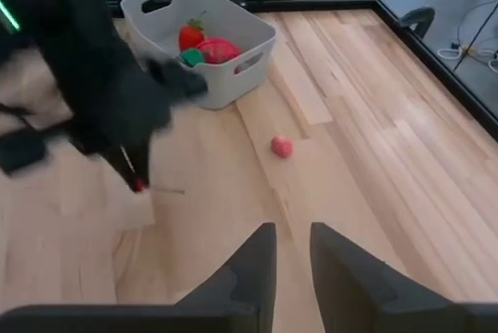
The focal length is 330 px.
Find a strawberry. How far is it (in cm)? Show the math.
Location: (192, 37)
Opposite edges: (179, 37), (202, 32)
Span in pixels = √((202 − 179)² + (37 − 32)²) = 24 px
Actual span ≈ 3.8 cm
Depth = focal length × actual span ÷ span in pixels = 330 × 3.8 ÷ 24 = 52.2 cm
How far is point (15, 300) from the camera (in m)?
0.287
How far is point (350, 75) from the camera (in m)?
0.564
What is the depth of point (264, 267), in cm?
7.3
